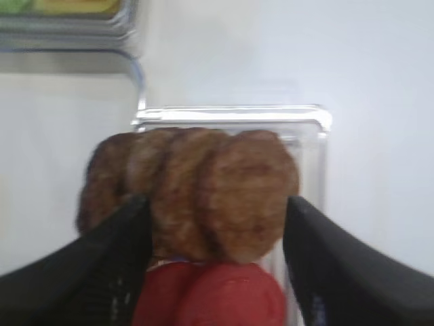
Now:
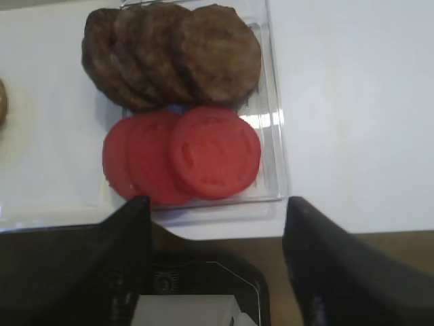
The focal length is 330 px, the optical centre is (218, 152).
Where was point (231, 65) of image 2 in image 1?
[265, 210]
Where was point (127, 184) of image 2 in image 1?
out of view
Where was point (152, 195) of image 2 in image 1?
out of view
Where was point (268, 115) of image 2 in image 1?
hidden
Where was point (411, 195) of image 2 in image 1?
out of view
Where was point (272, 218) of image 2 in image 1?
out of view
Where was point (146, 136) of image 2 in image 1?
[146, 306]
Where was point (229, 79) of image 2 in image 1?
[260, 229]
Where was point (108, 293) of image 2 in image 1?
on the gripper
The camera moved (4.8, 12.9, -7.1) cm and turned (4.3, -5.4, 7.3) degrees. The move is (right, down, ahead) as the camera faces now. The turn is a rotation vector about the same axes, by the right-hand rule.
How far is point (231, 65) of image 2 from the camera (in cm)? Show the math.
In image 1: (265, 210)
Lens distortion: small
Without the rotation = (265, 210) rotated by (-4.3, 5.4, -7.3) degrees = (307, 229)
Parallax in y = 229 - 65 = 164 px
Pixels from centre = 229 - 152 = 77 px
Depth = (focal length * move down - pixels from centre * move ahead) / parallax = (330 * 12.9 - 77 * (-7.1)) / 164 = (4257 - (-546.7)) / 164 = 4803.7 / 164 = 29.3 cm
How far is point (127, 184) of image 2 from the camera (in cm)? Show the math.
In image 1: out of view, so can't triangulate
Estimated depth ~ 25.8 cm
